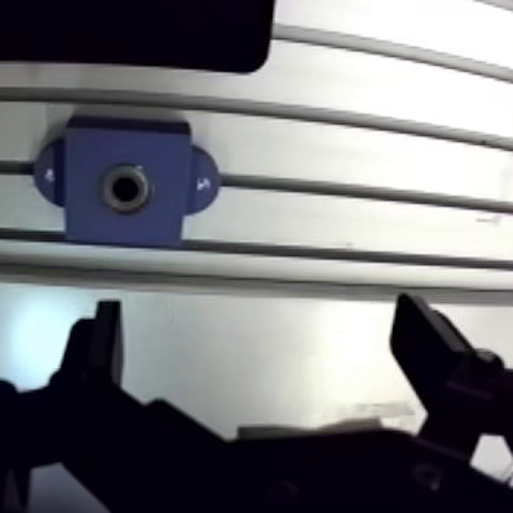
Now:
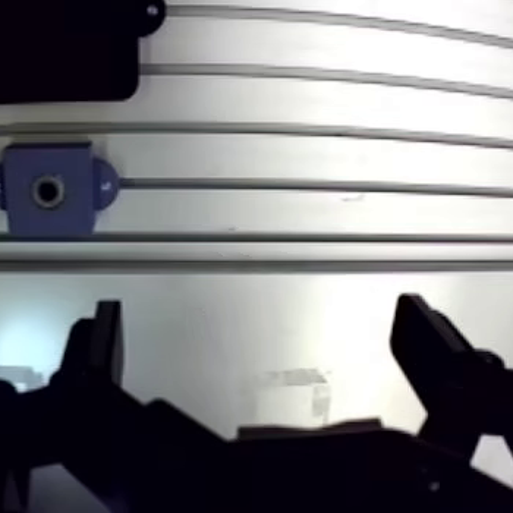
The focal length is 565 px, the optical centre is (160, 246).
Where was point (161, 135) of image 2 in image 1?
[282, 122]
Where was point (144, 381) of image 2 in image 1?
[214, 412]
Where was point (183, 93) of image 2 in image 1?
[318, 69]
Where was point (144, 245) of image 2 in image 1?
[238, 258]
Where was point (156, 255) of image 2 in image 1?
[251, 271]
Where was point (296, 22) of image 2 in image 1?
[464, 0]
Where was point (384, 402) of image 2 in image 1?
hidden
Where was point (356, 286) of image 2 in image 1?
[470, 317]
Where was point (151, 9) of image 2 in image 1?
out of view
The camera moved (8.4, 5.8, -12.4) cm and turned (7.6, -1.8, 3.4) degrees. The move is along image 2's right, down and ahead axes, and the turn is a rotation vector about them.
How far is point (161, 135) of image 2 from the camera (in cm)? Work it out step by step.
Match in image 1: (282, 122)
Lens distortion: small
With the camera's turn undone = (282, 122) rotated by (-7.6, 1.8, -3.4) degrees = (293, 191)
Parallax in x = 293 − 161 = 132 px
Pixels from centre = 293 − 160 = 133 px
Depth = (focal length × move right − pixels from centre × move ahead) / parallax = (565 × 8.4 − 133 × (-12.4)) / 132 = (4746 − (-1649.2)) / 132 = 6395.2 / 132 = 48.4 cm
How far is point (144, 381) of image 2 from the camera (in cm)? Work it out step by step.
Match in image 1: (214, 412)
Lens distortion: too large to triangulate
Estimated depth ≈ 55.0 cm
